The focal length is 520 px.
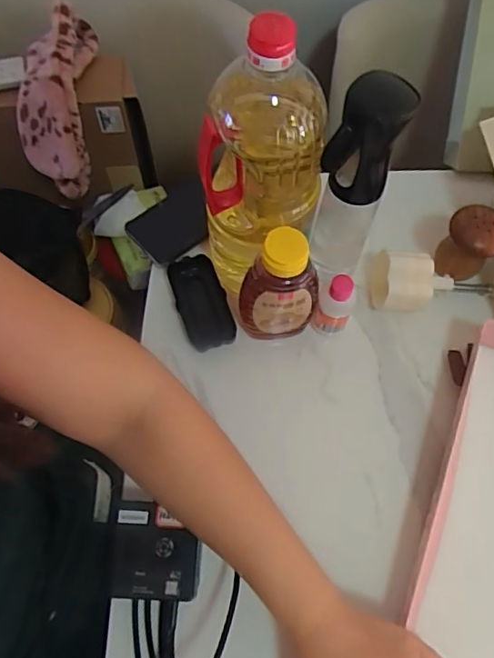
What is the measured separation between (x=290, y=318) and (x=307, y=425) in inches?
4.57

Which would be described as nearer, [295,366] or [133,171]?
[295,366]

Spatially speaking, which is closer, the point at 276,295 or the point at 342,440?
the point at 276,295

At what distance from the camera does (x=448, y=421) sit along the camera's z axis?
54.3cm

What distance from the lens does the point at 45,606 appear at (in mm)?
455

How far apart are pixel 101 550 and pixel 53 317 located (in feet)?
0.821

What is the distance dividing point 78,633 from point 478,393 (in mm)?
454

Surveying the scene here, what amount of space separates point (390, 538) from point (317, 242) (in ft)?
1.064

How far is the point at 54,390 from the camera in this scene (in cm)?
34.0

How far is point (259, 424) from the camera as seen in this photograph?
1.813ft

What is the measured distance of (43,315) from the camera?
1.102ft

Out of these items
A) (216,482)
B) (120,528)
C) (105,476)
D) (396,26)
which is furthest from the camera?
(396,26)

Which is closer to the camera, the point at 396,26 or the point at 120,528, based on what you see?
the point at 120,528

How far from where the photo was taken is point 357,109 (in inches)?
15.71

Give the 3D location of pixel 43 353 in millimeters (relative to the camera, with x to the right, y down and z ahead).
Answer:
(-130, 15, 331)

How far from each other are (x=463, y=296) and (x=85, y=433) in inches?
17.37

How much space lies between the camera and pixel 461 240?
0.550 m

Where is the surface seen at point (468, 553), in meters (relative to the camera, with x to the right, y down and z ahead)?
(0.228, 0.231, 0.534)

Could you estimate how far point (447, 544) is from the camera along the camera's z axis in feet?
1.772

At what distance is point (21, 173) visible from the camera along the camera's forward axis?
688mm

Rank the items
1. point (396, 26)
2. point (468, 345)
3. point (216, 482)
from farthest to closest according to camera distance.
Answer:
point (396, 26)
point (468, 345)
point (216, 482)

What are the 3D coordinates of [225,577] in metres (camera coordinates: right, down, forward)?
(-0.021, 0.241, 0.502)
